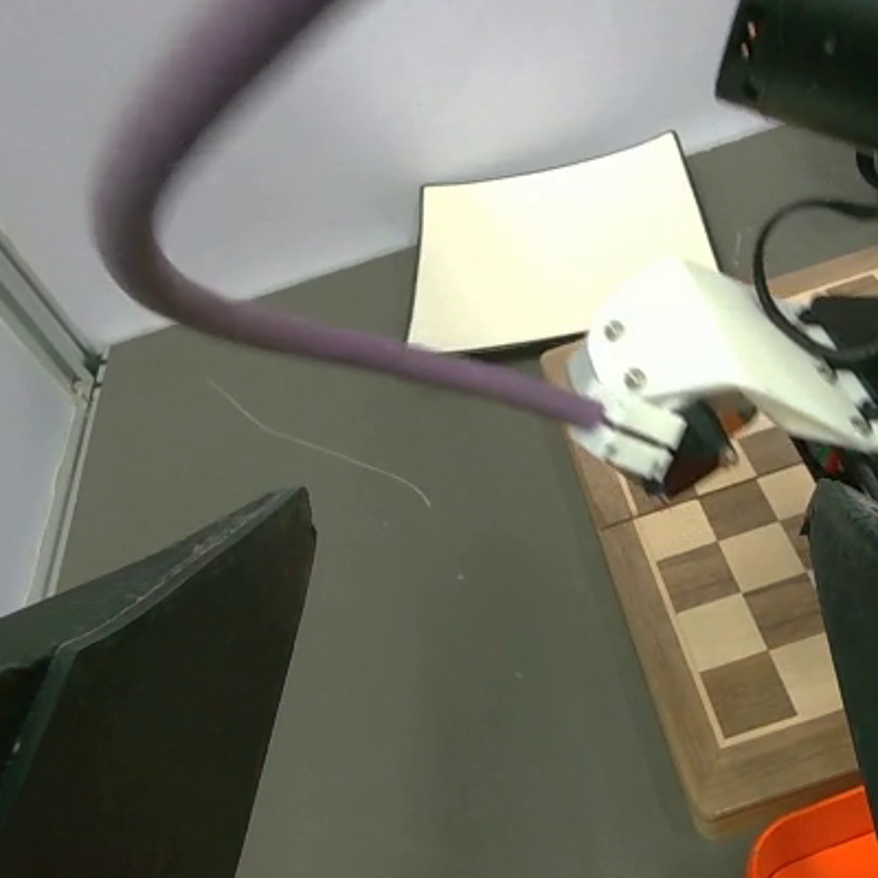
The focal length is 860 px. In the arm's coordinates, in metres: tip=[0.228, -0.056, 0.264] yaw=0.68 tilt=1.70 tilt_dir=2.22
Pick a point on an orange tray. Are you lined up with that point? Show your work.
Orange tray: at (815, 861)
Spot straight below the gripper: below the picture
Error right in the picture ≈ 0.042 m
Error up in the picture ≈ 0.022 m
Picture right, in the arm's axes = (cos(yaw), sin(yaw)) = (cos(0.68), sin(0.68)) = (0.778, 0.629)
Picture up, in the arm's axes = (-sin(yaw), cos(yaw)) = (-0.629, 0.778)
Move = error right × picture right + error up × picture up = 0.042 × (0.778, 0.629) + 0.022 × (-0.629, 0.778) = (0.019, 0.044) m
Target = tip + move = (0.228, -0.056) + (0.019, 0.044) = (0.247, -0.012) m
Distance to move = √(0.019² + 0.044²) = 0.048 m
Lined up (within 0.02 m)? 0.048 ≥ 0.02, so no
